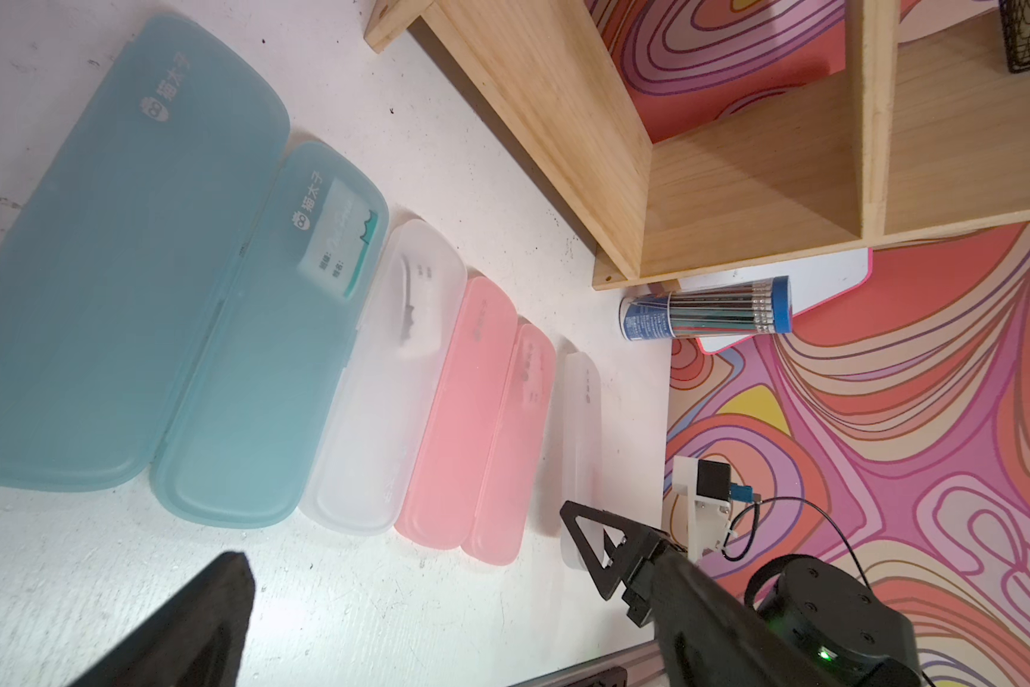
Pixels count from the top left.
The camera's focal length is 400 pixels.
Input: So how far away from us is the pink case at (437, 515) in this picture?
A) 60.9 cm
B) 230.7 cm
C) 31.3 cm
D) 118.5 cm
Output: C)
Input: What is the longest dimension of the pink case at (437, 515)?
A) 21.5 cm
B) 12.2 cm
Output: A)
